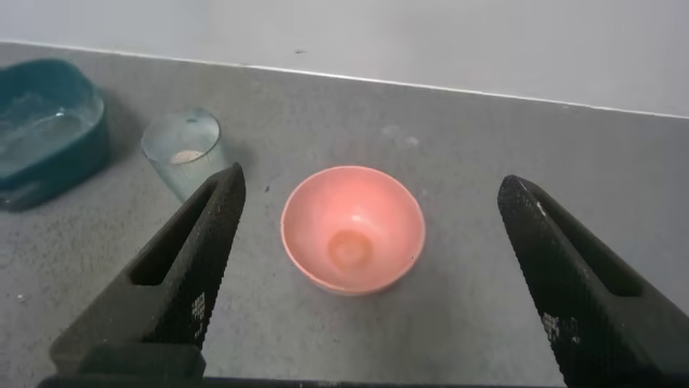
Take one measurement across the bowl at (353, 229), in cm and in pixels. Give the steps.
Physical size: about 14.8 cm
Edge pixels: (281, 230), (424, 230)
Apparent size = 424 - 281 = 143 px
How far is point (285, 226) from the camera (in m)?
0.363
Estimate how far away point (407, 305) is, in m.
0.386
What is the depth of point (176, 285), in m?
0.074
